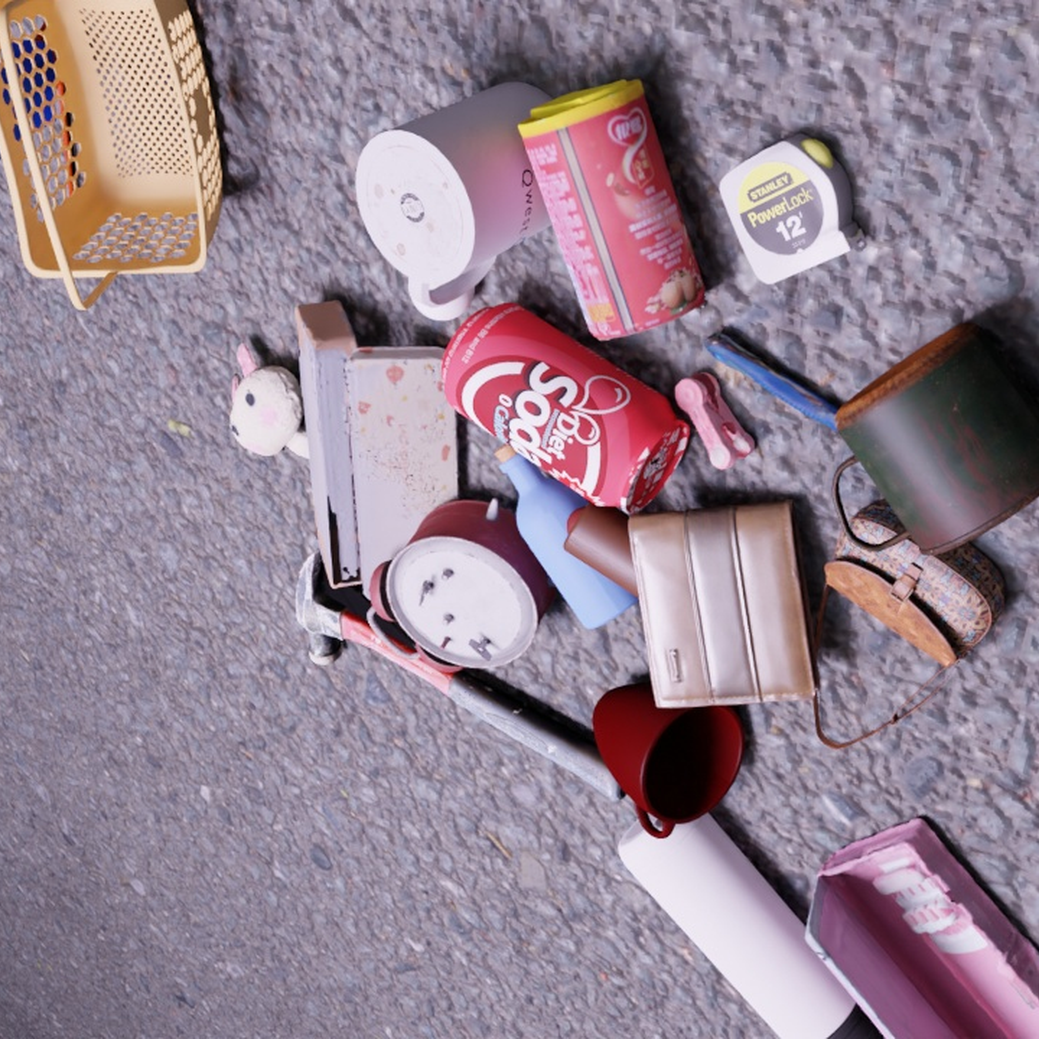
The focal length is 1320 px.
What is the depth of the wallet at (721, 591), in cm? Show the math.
Opposite edges: (712, 508), (735, 705)
Actual size: about 11.7 cm
Size in pixels = sqrt((735 - 712)^2 + (705 - 508)^2) = 198 px
Distance = focal length * actual size / size in pixels = 1320 * 11.7 / 198 = 78.0 cm
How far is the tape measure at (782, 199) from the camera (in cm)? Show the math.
Opposite edges: (768, 146), (817, 265)
Actual size: about 6.4 cm
Size in pixels = sqrt((817 - 768)^2 + (265 - 146)^2) = 129 px
Distance = focal length * actual size / size in pixels = 1320 * 6.4 / 129 = 65.5 cm
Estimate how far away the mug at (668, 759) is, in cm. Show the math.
Opposite edges: (647, 682), (648, 834)
Actual size: about 10.2 cm
Size in pixels = sqrt((648 - 647)^2 + (834 - 682)^2) = 152 px
Distance = focal length * actual size / size in pixels = 1320 * 10.2 / 152 = 88.6 cm
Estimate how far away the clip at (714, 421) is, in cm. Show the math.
Opposite edges: (687, 377), (738, 460)
Actual size: about 5.6 cm
Size in pixels = sqrt((738 - 687)^2 + (460 - 377)^2) = 97 px
Distance = focal length * actual size / size in pixels = 1320 * 5.6 / 97 = 76.2 cm
